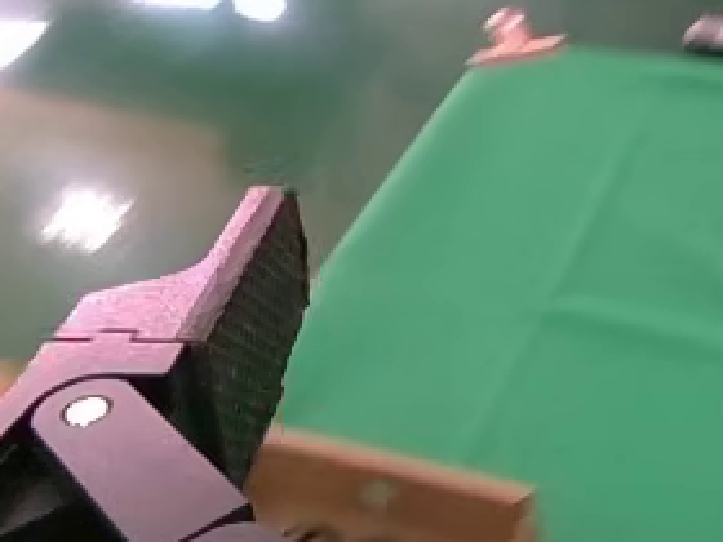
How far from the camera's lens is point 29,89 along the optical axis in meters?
2.606

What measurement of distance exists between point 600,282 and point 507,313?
64mm

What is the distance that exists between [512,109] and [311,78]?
5.388ft

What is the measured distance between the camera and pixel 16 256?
2.193m

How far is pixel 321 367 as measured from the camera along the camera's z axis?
0.717m

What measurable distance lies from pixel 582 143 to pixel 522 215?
3.41 inches

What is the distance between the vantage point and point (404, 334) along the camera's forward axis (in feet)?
2.367

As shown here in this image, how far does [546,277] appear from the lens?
73.3 cm

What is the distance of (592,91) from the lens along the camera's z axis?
0.861 m

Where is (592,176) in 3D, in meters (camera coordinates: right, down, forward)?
(0.165, -0.067, 0.791)

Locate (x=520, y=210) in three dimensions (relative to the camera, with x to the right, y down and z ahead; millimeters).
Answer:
(112, -42, 782)

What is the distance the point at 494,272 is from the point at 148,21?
2.164m

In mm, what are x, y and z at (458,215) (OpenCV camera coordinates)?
(69, -39, 791)

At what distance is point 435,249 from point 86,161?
5.624 ft

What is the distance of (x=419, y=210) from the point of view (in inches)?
31.55

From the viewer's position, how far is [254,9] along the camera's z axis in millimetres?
2717

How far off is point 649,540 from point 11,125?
2162 millimetres

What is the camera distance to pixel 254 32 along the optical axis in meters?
2.639
